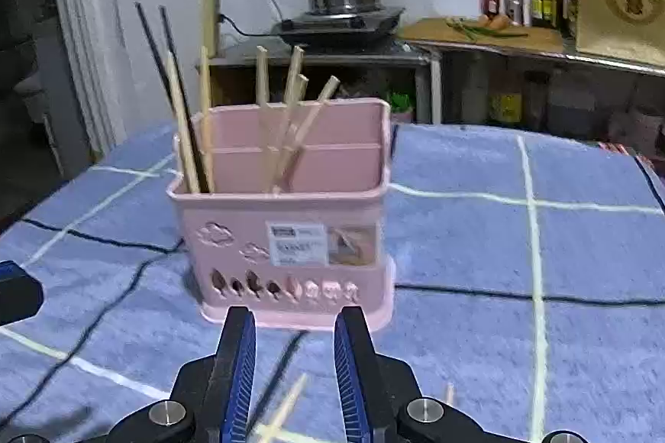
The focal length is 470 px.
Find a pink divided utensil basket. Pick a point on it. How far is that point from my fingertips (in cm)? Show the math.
Where the fingertips would meet: at (294, 334), depth ≈ 12.9 cm
Pink divided utensil basket: at (300, 255), depth ≈ 30.9 cm
Ahead = object depth - fingertip depth = 30.9 - 12.9 = 18.0 cm
Right of the fingertips ≈ 0.5 cm
Down from the fingertips ≈ -0.3 cm
Total distance = sqrt(ahead^2 + right^2 + down^2) = sqrt(18.0^2 + 0.5^2 + (-0.3)^2) = 18.0 cm
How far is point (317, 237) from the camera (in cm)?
29.8
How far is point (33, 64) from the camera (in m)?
2.813
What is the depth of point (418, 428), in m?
0.072
